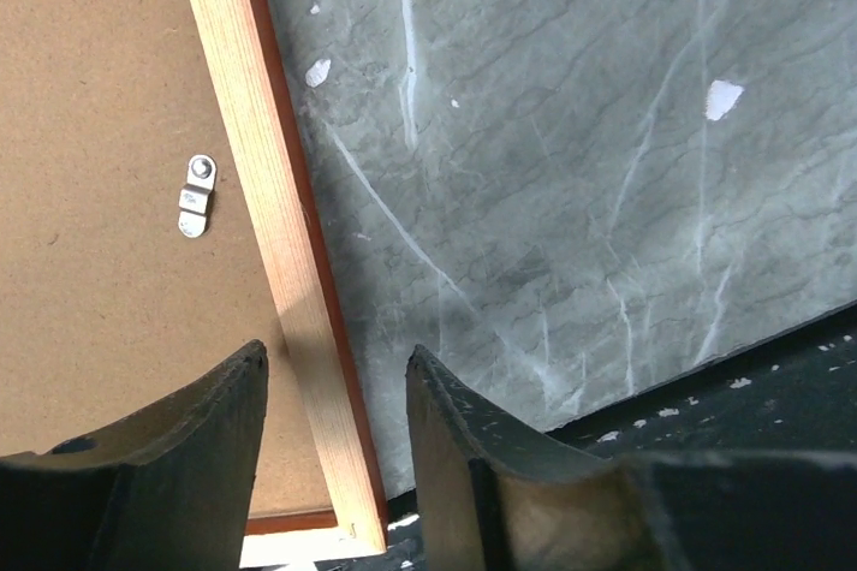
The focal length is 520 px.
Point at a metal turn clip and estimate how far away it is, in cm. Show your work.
Pixel: (195, 197)
Edges: (188, 236), (203, 155)
Size in the image = sqrt((203 - 188)^2 + (236 - 155)^2) = 82 px
Real size ≈ 2.3 cm
Distance = focal length * real size / size in the image = 520 * 2.3 / 82 = 14.6 cm
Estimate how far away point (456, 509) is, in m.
0.074
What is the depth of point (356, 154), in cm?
14.7
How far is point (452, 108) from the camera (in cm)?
14.1
